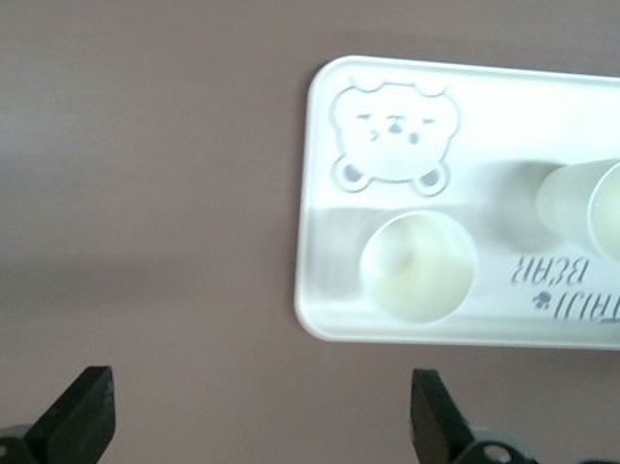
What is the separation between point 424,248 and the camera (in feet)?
1.364

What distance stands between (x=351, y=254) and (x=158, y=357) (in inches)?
6.94

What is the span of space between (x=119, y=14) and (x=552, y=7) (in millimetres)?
338

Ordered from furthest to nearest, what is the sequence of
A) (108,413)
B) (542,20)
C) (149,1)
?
(542,20) > (149,1) > (108,413)

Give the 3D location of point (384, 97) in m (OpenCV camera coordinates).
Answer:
(0.058, -0.106, 0.392)

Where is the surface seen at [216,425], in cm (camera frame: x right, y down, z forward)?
(-7.8, 16.0, 42.2)

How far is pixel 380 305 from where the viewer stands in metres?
0.410

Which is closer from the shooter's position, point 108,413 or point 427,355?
point 108,413

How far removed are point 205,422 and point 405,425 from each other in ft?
0.551

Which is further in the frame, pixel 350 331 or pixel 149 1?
pixel 350 331

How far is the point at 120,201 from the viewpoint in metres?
0.386

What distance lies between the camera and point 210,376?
1.362 feet

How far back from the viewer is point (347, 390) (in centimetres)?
42.9

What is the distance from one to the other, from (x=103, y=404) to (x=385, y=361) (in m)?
0.315

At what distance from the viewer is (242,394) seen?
420 mm

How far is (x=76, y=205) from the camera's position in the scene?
38.3 centimetres

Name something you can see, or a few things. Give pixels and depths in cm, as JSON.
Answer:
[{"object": "tray", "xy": [499, 120], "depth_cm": 40.4}]

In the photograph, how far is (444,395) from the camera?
13.5 centimetres
